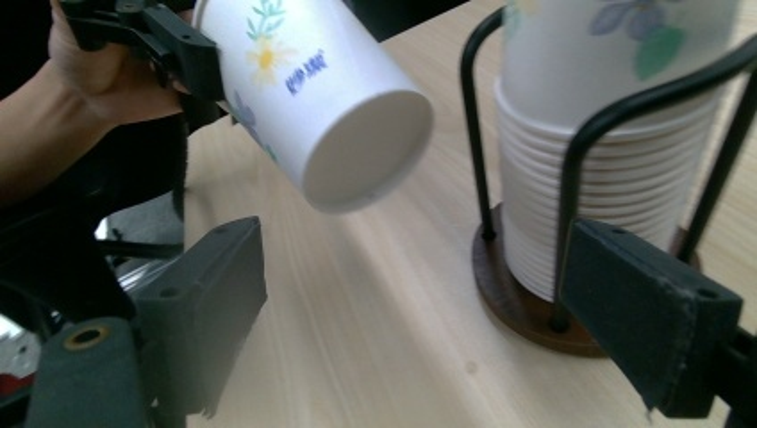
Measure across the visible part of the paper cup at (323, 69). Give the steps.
Physical span ~ 5.4 cm
Edges: (250, 134), (367, 32)
Span in pixels = sqrt((367 - 250)**2 + (134 - 32)**2) = 155 px
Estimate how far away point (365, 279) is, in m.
0.245
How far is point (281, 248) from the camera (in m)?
0.285
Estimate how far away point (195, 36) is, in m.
0.136
